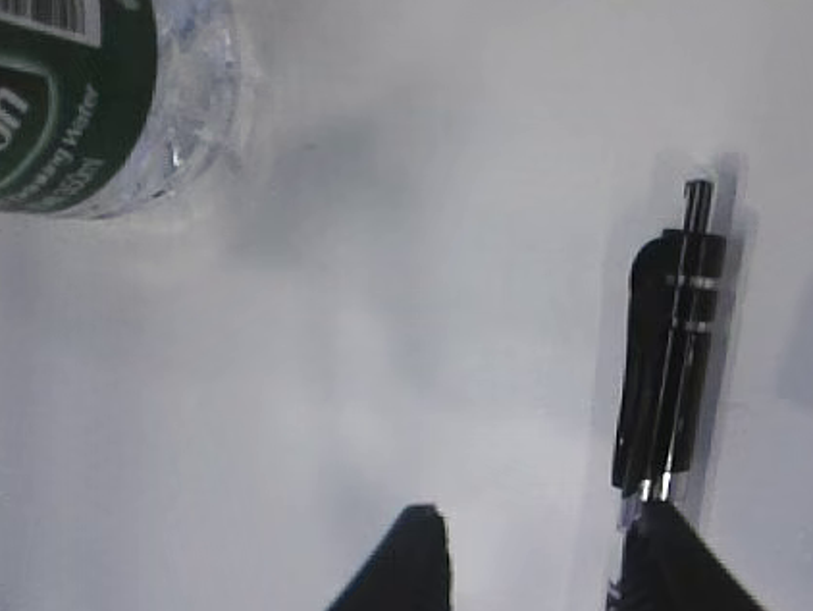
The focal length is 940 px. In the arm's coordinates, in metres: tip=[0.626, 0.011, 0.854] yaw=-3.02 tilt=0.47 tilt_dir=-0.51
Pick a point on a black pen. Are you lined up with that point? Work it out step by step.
Black pen: pixel (677, 266)
Going straight down, the gripper lands at: (632, 430)
Offset right in the picture ≈ 0.007 m
Offset up in the picture ≈ 0.029 m
Picture right, in the arm's axes = (cos(yaw), sin(yaw)) = (cos(-3.02), sin(-3.02)) = (-0.993, -0.121)
Picture up, in the arm's axes = (-sin(yaw), cos(yaw)) = (0.121, -0.993)
Move = offset right × picture right + offset up × picture up = 0.007 × (-0.993, -0.121) + 0.029 × (0.121, -0.993) = (-0.003, -0.030) m
Goal = tip + move = (0.626, 0.011) + (-0.003, -0.030) = (0.623, -0.019) m
Distance to move = √((-0.003)² + (-0.030)²) = 0.030 m
Lined up (within 0.02 m)? 0.030 ≥ 0.02, so no
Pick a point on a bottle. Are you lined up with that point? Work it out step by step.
Bottle: pixel (81, 68)
Going straight down, the gripper lands at: (632, 430)
Offset right in the picture ≈ -0.089 m
Offset up in the picture ≈ 0.063 m
Picture right, in the arm's axes = (cos(yaw), sin(yaw)) = (cos(-3.02), sin(-3.02)) = (-0.993, -0.121)
Picture up, in the arm's axes = (-sin(yaw), cos(yaw)) = (0.121, -0.993)
Move = offset right × picture right + offset up × picture up = -0.089 × (-0.993, -0.121) + 0.063 × (0.121, -0.993) = (0.096, -0.052) m
Goal = tip + move = (0.626, 0.011) + (0.096, -0.052) = (0.722, -0.041) m
Distance to move = √(0.096² + (-0.052)²) = 0.109 m
Lined up (within 0.02 m)? 0.109 ≥ 0.02, so no
